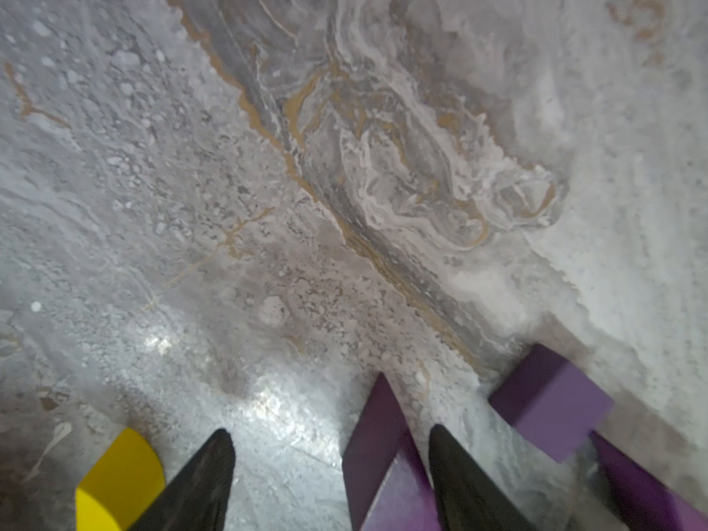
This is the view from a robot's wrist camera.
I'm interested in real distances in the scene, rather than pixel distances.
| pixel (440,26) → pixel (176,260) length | 4.2 inches |
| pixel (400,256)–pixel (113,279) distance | 3.7 inches |
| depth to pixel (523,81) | 4.0 inches |
